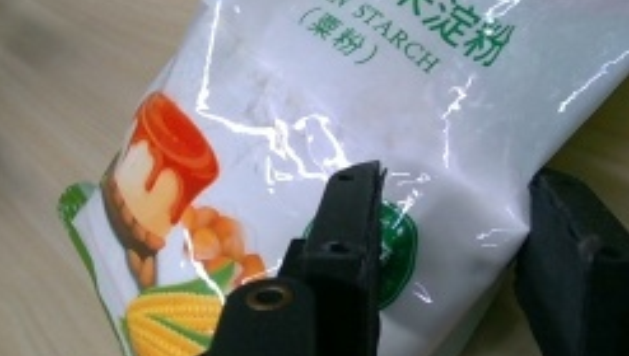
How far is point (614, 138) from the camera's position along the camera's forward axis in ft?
0.417

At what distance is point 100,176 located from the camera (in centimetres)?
23.4

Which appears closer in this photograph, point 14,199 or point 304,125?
point 304,125

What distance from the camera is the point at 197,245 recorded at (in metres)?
0.112

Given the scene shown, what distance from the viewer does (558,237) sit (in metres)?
0.076

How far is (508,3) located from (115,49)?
0.210 m

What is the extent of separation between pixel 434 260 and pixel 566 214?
0.079 ft

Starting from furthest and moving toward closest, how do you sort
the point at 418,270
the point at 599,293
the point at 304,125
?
the point at 304,125
the point at 418,270
the point at 599,293

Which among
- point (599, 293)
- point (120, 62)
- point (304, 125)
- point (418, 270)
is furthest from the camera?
point (120, 62)

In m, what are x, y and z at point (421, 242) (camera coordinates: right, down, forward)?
(0.018, 0.011, 0.092)

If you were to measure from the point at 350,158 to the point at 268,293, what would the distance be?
0.038 m

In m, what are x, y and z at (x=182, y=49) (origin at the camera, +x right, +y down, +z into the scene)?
(-0.032, -0.032, 0.143)

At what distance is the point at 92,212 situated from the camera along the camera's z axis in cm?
14.7

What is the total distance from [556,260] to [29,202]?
23.5 cm

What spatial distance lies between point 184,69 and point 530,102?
8.2cm

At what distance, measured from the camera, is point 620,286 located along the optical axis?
6.5 cm

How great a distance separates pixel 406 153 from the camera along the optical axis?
0.097 metres

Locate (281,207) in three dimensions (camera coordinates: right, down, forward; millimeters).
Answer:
(-6, 5, 104)

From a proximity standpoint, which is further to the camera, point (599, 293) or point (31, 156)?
point (31, 156)

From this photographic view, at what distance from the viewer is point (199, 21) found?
5.57 inches

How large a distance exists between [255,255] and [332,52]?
4.5 centimetres

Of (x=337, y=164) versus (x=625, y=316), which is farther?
(x=337, y=164)

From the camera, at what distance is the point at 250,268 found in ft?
0.335
